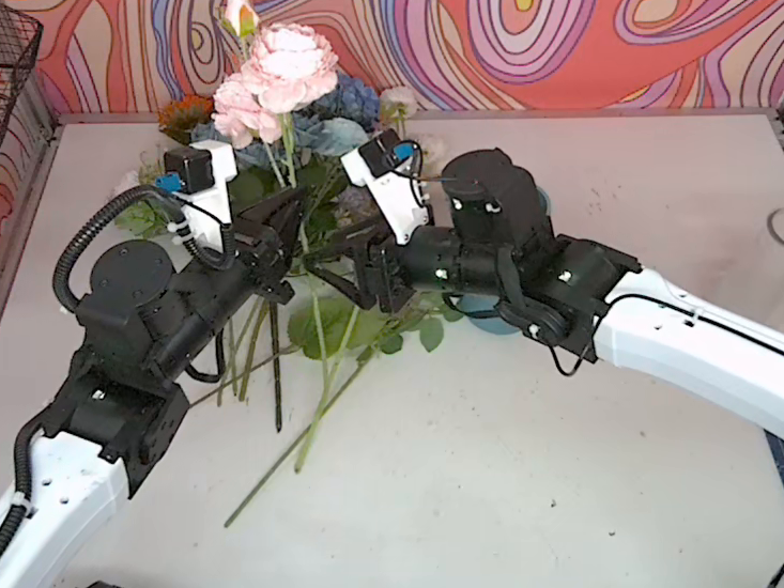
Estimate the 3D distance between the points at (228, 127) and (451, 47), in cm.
58.5
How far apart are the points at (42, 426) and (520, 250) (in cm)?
36.5
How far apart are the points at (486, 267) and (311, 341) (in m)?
0.369
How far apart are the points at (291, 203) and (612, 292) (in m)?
0.284
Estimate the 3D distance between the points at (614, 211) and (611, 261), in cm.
56.8
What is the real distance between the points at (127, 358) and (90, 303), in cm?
5.0
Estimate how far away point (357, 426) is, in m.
0.918
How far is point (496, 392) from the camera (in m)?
0.942
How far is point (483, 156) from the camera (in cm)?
61.8
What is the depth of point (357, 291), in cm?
68.1
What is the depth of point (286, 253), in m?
0.683
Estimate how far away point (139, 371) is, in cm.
56.6
